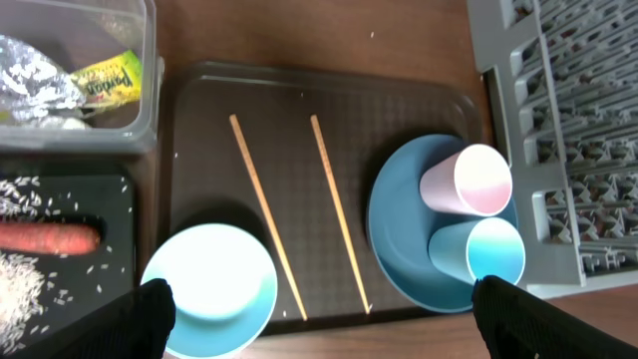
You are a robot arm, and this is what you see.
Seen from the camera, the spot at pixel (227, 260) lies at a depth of 0.33 m.
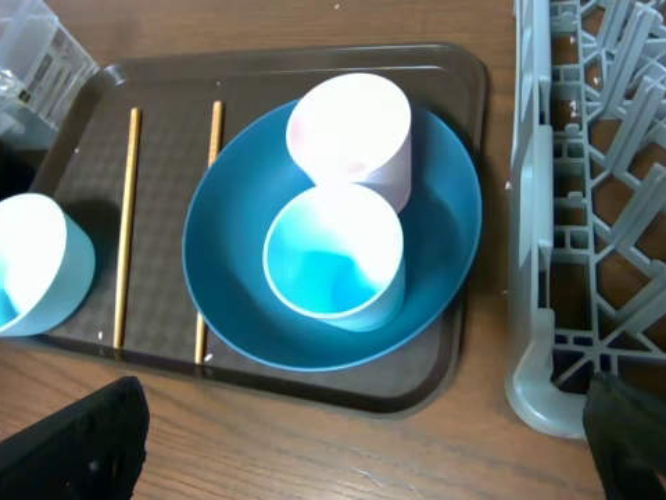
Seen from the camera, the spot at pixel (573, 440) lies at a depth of 0.24 m.
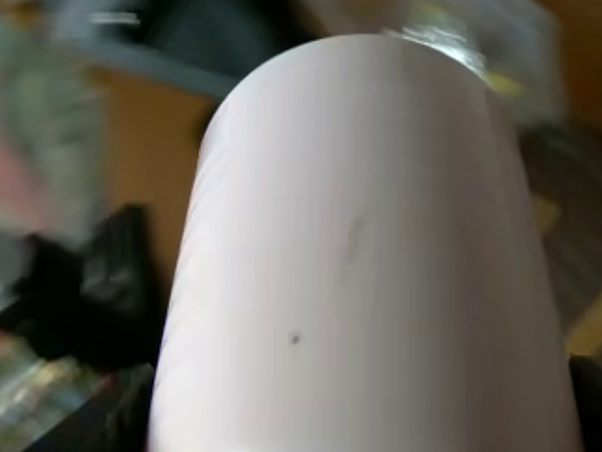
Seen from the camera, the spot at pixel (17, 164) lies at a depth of 1.09 m.
